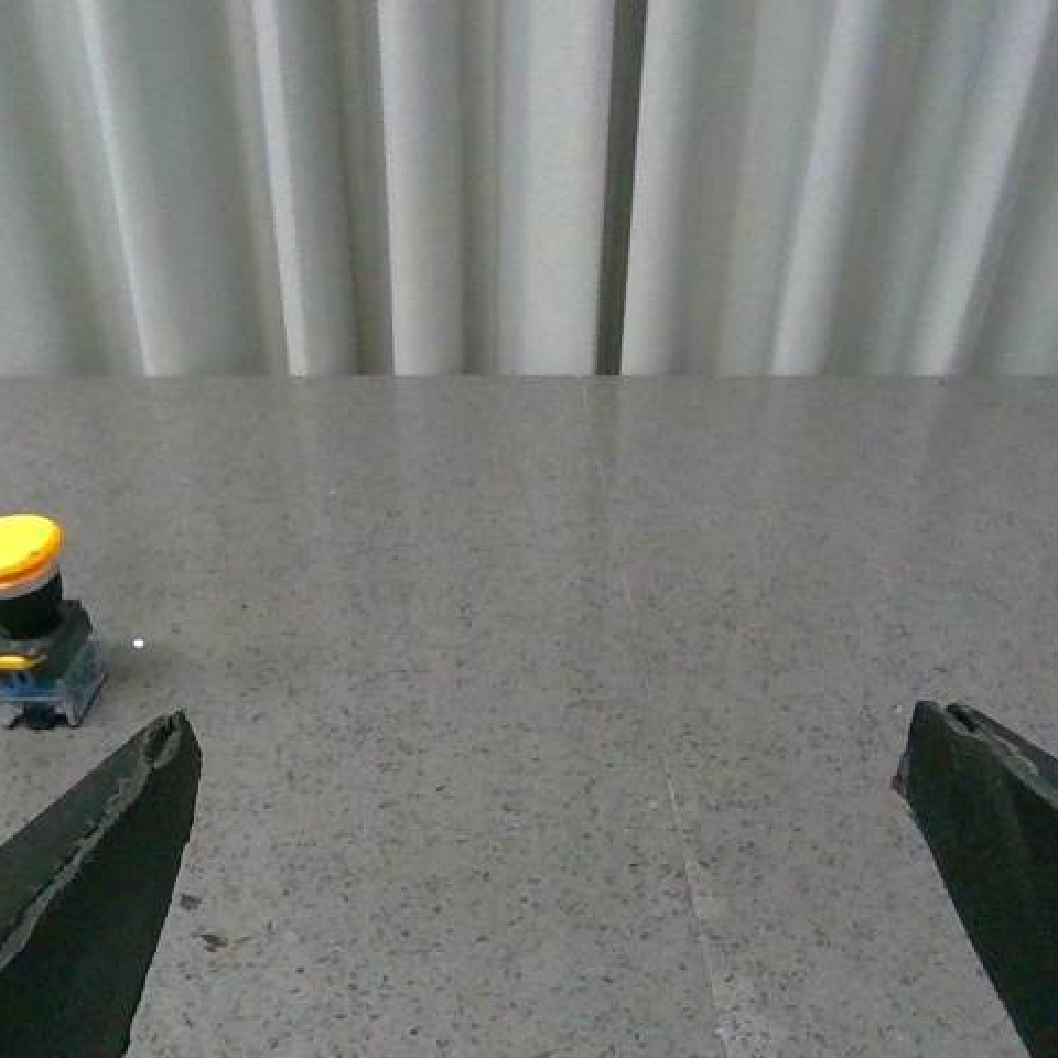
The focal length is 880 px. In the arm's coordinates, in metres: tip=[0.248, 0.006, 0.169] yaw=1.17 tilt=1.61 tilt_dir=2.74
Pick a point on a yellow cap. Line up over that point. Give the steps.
Yellow cap: at (5, 549)
Where the gripper would land: below the image
Gap right in the image ≈ -0.162 m
Gap up in the image ≈ 0.180 m
Image right, in the arm's axes = (cos(yaw), sin(yaw)) = (cos(1.17), sin(1.17)) = (0.390, 0.921)
Image up, in the arm's axes = (-sin(yaw), cos(yaw)) = (-0.921, 0.390)
Move = gap right × image right + gap up × image up = -0.162 × (0.390, 0.921) + 0.180 × (-0.921, 0.390) = (-0.229, -0.079) m
Goal = tip + move = (0.248, 0.006) + (-0.229, -0.079) = (0.019, -0.073) m
Distance to move = √((-0.229)² + (-0.079)²) = 0.242 m
Lined up before moving (within 0.02 m)? 0.242 ≥ 0.02, so no
